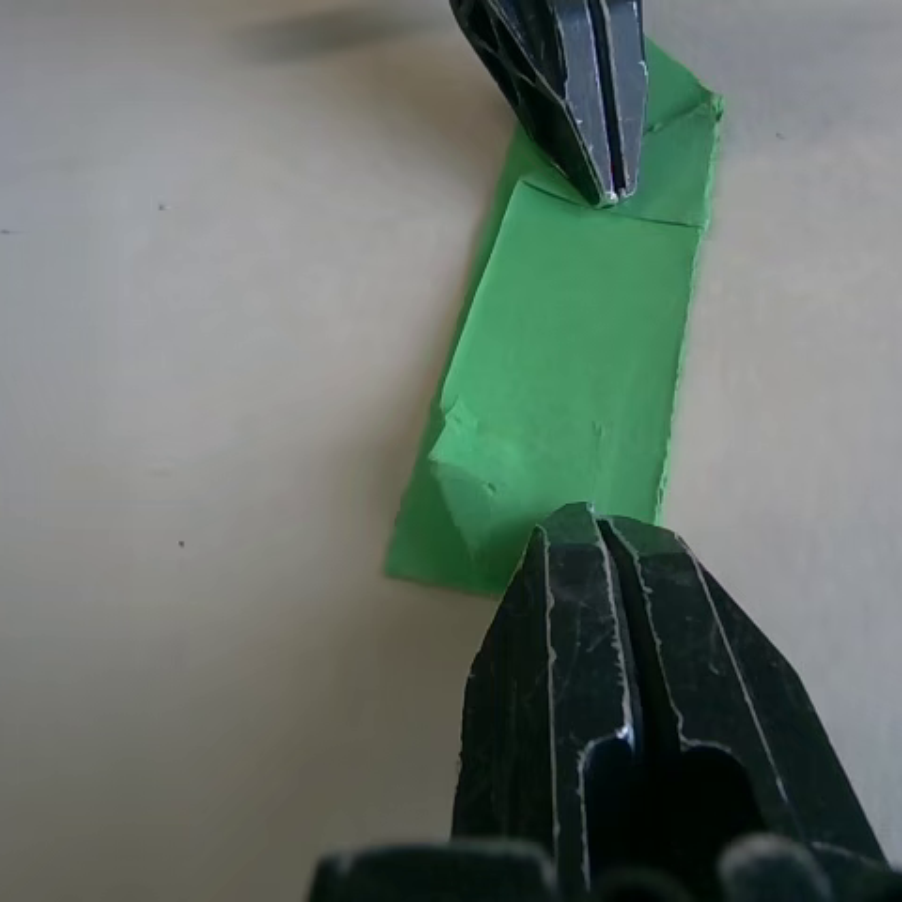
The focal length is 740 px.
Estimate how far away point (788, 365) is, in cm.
12.2
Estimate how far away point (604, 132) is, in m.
0.13
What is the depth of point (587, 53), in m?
0.13
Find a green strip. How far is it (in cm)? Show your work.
Location: (557, 395)
Endpoints: (469, 294), (681, 359)
Span in pixels = √((681 - 469)² + (359 - 294)²) = 222 px
True span ≈ 3.9 cm
Depth = focal length × true span / span in pixels = 740 × 3.9 / 222 = 13.0 cm
